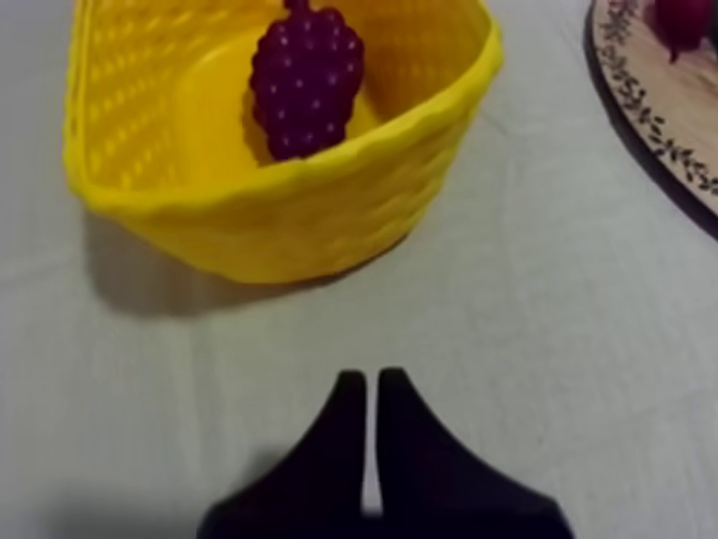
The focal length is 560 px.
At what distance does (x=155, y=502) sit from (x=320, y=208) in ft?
0.565

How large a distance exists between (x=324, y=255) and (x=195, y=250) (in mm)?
60

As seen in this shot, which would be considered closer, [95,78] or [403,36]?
[95,78]

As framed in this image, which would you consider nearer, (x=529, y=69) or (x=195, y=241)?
(x=195, y=241)

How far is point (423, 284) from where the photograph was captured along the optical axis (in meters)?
0.289

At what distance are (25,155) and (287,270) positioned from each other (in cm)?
25.8

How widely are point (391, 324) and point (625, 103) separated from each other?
20.6cm

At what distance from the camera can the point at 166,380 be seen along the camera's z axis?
0.280 metres

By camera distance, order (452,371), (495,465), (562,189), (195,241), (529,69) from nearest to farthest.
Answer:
(195,241)
(495,465)
(452,371)
(562,189)
(529,69)

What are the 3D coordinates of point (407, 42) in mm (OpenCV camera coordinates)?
(29, -134, 307)

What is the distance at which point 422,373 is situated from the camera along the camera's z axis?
10.62 inches

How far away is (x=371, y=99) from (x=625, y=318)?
20.1cm

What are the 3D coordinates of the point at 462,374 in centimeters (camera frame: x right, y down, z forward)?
(5.1, 5.2, 26.7)

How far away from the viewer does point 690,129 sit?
0.307 meters

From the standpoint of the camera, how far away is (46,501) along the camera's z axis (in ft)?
0.837

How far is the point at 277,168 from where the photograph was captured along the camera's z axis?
7.46 inches

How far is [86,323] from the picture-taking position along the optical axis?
29.9cm

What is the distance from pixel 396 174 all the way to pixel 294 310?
0.106 meters

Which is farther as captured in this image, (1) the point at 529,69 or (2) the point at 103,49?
(1) the point at 529,69

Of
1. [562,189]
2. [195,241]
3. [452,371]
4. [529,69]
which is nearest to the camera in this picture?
[195,241]

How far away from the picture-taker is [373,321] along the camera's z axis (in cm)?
28.3

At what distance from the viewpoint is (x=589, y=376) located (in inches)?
10.20

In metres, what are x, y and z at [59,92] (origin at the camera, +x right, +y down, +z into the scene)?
(-0.244, -0.145, 0.388)
